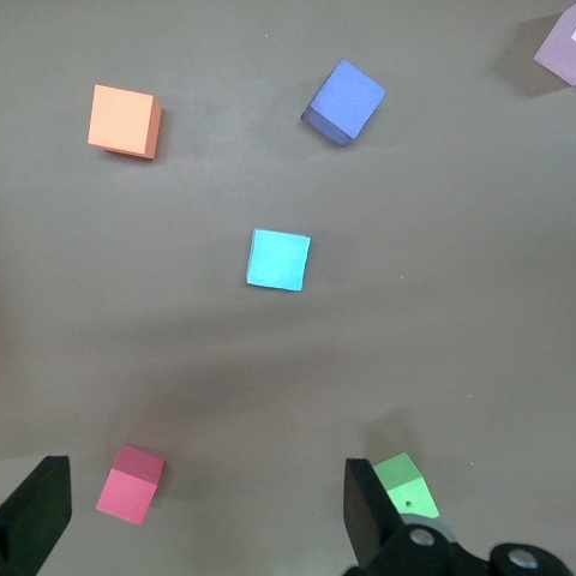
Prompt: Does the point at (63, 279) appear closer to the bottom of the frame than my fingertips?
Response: no

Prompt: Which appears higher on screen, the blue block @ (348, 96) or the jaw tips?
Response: the blue block @ (348, 96)

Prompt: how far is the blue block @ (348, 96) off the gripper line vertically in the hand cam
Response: up by 23.6 cm

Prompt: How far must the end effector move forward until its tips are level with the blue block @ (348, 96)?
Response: 33.4 cm

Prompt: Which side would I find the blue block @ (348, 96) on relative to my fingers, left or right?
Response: right

